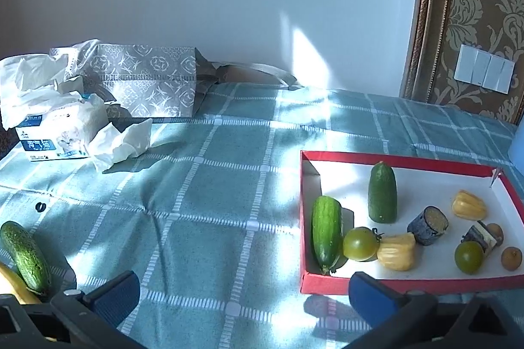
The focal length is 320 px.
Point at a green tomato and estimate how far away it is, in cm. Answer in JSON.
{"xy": [360, 244], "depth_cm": 28.5}
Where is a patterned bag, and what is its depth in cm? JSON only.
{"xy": [153, 82], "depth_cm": 49.5}
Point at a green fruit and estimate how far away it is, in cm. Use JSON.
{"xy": [383, 184], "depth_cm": 31.2}
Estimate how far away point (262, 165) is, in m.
0.425
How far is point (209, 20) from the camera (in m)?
0.689
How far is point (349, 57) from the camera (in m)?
0.693
